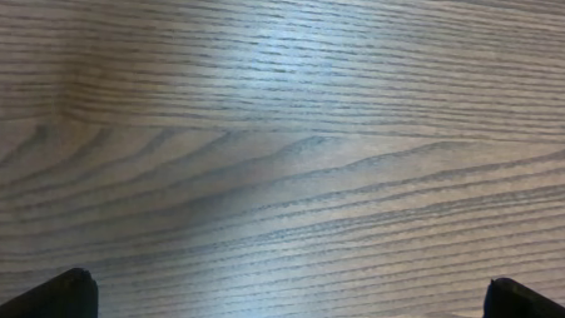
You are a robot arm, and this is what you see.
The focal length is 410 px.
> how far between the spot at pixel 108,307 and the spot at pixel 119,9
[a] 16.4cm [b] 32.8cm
[a]
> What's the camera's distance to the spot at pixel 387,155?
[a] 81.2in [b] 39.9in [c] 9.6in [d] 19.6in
[c]
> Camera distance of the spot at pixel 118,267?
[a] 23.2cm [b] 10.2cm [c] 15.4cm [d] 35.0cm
[a]
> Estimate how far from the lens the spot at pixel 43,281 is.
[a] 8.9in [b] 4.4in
[a]
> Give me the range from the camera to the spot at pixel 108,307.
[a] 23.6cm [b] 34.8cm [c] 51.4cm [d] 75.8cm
[a]
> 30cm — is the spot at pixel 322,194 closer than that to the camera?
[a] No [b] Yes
[b]
